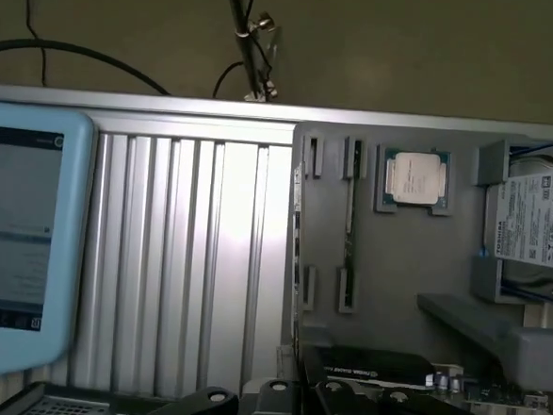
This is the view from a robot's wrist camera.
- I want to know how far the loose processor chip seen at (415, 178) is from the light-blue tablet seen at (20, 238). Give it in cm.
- around 33.3 cm
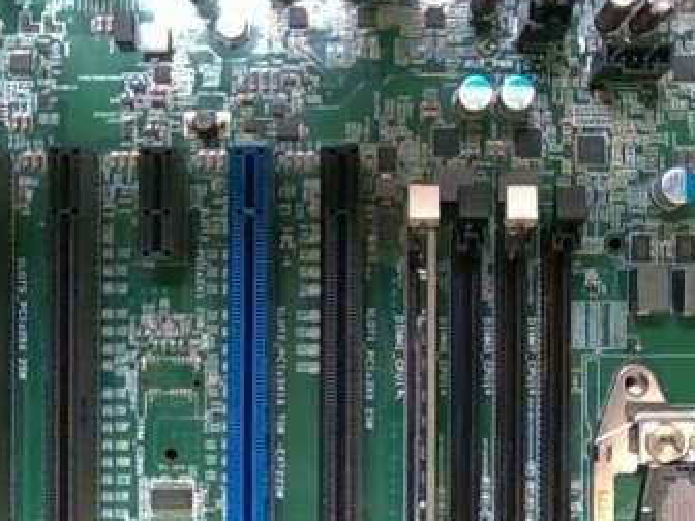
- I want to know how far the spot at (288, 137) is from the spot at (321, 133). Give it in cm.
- around 0.8 cm
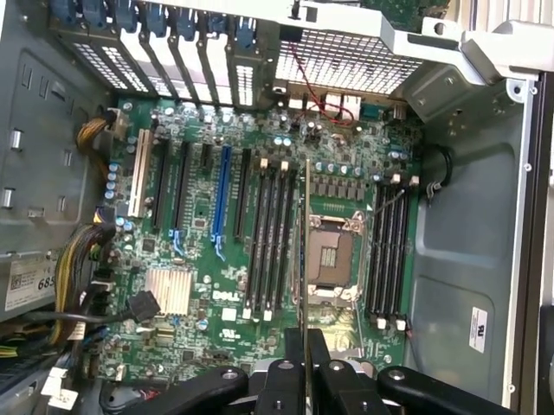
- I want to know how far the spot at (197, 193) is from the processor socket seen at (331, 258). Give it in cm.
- around 15.3 cm
